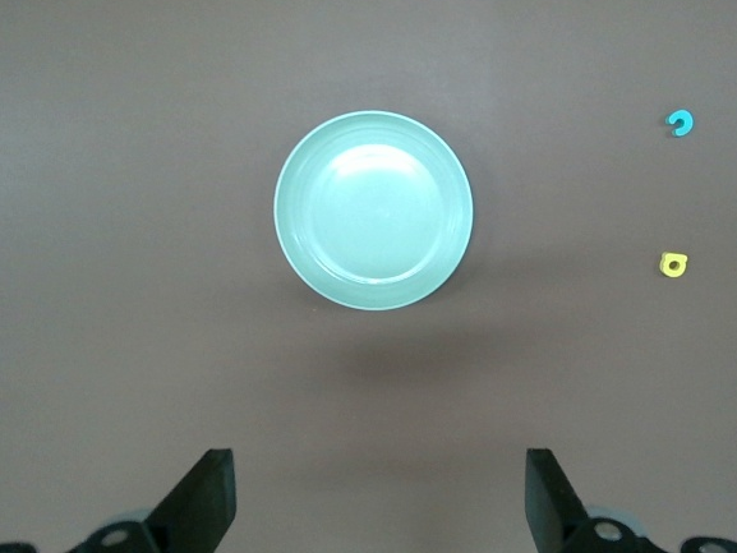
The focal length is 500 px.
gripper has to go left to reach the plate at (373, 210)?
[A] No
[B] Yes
B
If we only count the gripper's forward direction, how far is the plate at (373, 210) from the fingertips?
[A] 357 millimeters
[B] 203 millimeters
A
